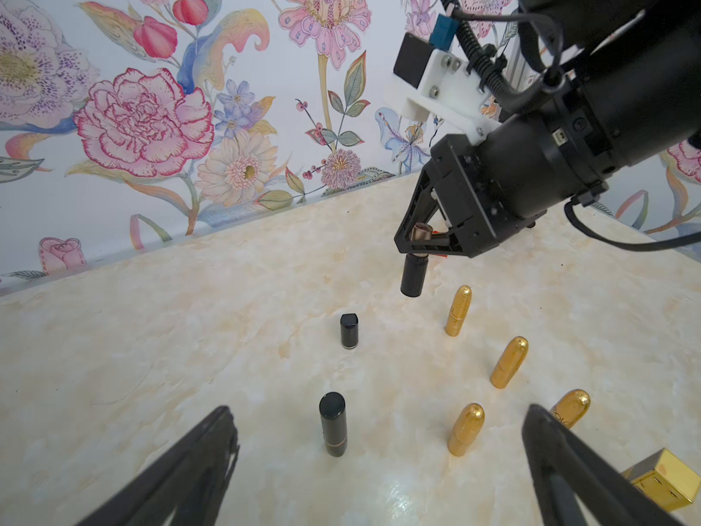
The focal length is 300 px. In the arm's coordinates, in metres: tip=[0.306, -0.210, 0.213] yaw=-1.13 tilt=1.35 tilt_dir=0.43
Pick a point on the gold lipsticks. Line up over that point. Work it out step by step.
Gold lipsticks: pixel (457, 310)
Where the gripper would land: below the picture
Error right in the picture ~ 0.097 m
Error up in the picture ~ 0.182 m
Picture right, in the arm's axes = (cos(yaw), sin(yaw)) = (cos(-1.13), sin(-1.13)) = (0.427, -0.904)
Picture up, in the arm's axes = (-sin(yaw), cos(yaw)) = (0.904, 0.427)
Move = error right * picture right + error up * picture up = 0.097 * (0.427, -0.904) + 0.182 * (0.904, 0.427) = (0.206, -0.010) m
New position = tip + move = (0.306, -0.210) + (0.206, -0.010) = (0.512, -0.220) m
Length of the move = sqrt(0.206**2 + (-0.010)**2) = 0.206 m
Lined up before moving (within 0.02 m)? 0.206 >= 0.02, so no
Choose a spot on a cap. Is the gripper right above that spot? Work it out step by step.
Cap: pixel (349, 331)
Where the gripper would land: below the picture
Error right in the picture ~ -0.025 m
Error up in the picture ~ 0.162 m
Picture right, in the arm's axes = (cos(yaw), sin(yaw)) = (cos(-1.13), sin(-1.13)) = (0.427, -0.904)
Picture up, in the arm's axes = (-sin(yaw), cos(yaw)) = (0.904, 0.427)
Move = error right * picture right + error up * picture up = -0.025 * (0.427, -0.904) + 0.162 * (0.904, 0.427) = (0.136, 0.092) m
New position = tip + move = (0.306, -0.210) + (0.136, 0.092) = (0.442, -0.118) m
Length of the move = sqrt(0.136**2 + 0.092**2) = 0.164 m
Lined up (within 0.02 m)? 0.164 >= 0.02, so no
